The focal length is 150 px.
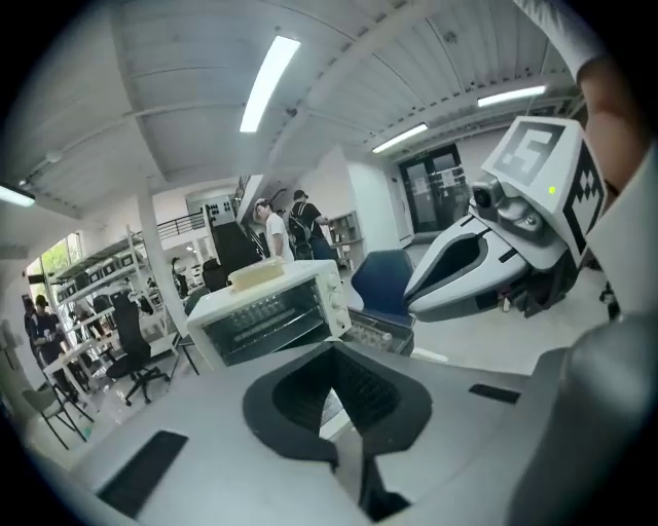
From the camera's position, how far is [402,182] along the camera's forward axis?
449.4 cm

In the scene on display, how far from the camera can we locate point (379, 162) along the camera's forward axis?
373.8 cm

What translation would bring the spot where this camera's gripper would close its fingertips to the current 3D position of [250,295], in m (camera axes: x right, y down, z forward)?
(-0.204, 0.018, 0.249)

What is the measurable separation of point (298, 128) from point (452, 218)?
181.39 inches

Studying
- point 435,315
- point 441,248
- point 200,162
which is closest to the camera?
point 435,315

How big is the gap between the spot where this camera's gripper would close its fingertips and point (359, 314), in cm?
57.4

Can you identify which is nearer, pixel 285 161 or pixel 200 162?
pixel 200 162

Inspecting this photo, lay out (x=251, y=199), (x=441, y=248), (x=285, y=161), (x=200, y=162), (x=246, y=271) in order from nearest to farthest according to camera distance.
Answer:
(x=441, y=248), (x=246, y=271), (x=200, y=162), (x=285, y=161), (x=251, y=199)

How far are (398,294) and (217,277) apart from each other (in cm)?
267.1

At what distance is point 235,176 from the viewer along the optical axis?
2.560 metres

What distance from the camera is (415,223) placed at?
15.621 feet

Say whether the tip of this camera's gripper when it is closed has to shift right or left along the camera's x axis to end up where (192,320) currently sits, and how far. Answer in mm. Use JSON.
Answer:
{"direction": "left", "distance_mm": 314}

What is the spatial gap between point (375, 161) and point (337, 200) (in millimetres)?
1652

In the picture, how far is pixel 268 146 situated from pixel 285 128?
0.575 m

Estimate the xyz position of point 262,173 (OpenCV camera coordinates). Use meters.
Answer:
(-1.419, -2.003, 2.866)

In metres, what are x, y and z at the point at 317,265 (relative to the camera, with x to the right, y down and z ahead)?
(-0.038, -0.004, 0.482)

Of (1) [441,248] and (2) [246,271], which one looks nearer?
(1) [441,248]

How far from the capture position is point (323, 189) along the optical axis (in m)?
3.716

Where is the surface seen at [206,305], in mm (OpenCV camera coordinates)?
(-336, 107, 352)

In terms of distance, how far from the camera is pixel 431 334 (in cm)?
117.3

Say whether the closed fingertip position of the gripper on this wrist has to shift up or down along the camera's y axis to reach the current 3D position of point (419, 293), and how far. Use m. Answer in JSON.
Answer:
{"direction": "up", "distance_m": 0.029}

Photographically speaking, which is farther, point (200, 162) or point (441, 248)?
point (200, 162)

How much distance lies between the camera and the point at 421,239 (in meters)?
4.694

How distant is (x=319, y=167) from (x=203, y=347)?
4250 millimetres

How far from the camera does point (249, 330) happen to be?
0.553 meters

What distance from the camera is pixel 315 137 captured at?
2.542 m

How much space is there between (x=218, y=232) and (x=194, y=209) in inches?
102.20
